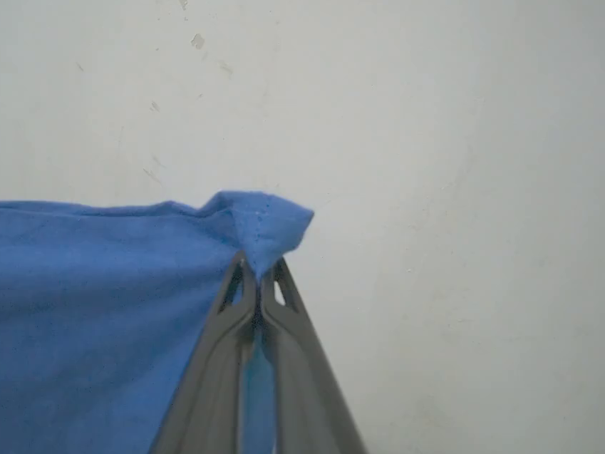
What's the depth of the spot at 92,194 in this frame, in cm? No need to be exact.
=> 50 cm.
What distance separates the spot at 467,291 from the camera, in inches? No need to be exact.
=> 18 in.
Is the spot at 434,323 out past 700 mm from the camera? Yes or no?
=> No.
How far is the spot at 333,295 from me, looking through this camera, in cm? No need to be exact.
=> 48 cm.
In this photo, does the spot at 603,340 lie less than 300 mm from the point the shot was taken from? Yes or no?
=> No.
